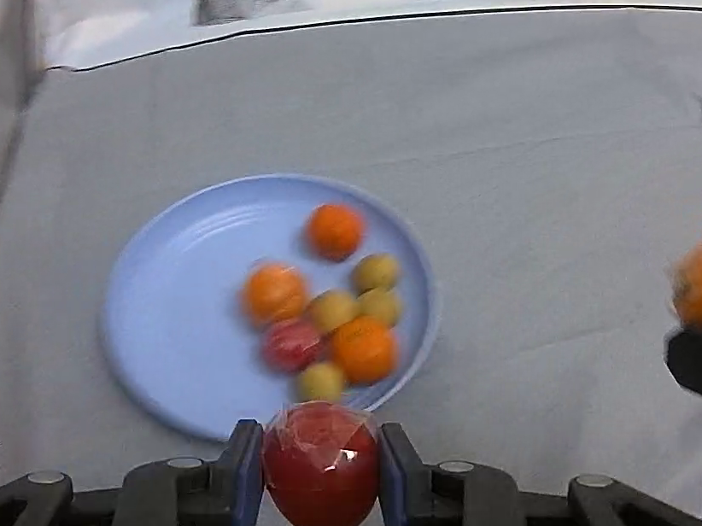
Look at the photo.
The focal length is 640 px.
<question>A hand reaching in from which edge of the photo is more likely to knock the blue plate at (181, 343), left or right?</question>
<answer>Left.</answer>
<question>If the blue plate at (181, 343) swapped spots with whatever lies at the centre of the frame, would the blue plate at (181, 343) head right or left?</question>
<answer>Right.</answer>
